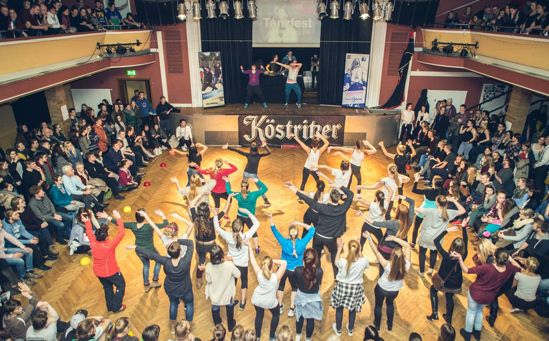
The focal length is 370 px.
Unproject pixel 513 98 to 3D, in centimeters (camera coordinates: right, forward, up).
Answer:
(597, 915, 182)

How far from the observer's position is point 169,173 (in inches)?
360

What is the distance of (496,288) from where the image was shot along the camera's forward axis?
4133mm

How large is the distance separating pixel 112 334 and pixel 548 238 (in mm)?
5424

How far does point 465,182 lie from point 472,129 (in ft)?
7.74

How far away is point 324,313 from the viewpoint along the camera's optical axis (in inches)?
196

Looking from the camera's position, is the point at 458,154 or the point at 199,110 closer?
the point at 458,154

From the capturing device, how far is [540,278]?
444cm

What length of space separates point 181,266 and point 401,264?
2389mm

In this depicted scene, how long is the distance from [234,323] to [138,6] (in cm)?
967

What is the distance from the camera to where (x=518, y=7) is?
1005 centimetres

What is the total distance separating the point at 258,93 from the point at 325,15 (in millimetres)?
2999

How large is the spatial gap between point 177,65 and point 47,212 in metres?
7.08

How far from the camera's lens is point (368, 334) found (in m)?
3.34

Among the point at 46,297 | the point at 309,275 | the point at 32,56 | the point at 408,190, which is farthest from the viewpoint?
the point at 408,190

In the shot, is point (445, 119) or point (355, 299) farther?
point (445, 119)

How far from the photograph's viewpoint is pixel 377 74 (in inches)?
454

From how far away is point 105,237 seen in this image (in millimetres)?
4344

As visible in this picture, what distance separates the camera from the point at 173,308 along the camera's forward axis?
4430 millimetres

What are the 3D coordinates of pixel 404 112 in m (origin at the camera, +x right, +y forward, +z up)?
(3.82, 10.76, 1.70)

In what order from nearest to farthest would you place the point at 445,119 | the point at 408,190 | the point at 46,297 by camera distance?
the point at 46,297, the point at 408,190, the point at 445,119

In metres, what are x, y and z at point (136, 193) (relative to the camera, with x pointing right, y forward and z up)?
(-3.09, 8.16, -0.51)

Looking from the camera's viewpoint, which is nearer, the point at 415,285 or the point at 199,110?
the point at 415,285
